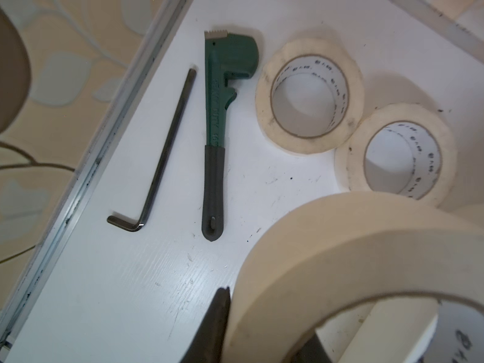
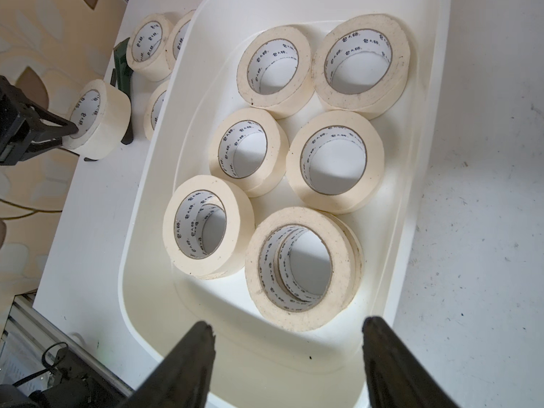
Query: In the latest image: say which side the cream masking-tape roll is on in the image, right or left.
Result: right
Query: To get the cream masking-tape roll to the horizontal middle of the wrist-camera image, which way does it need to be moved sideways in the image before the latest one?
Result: left
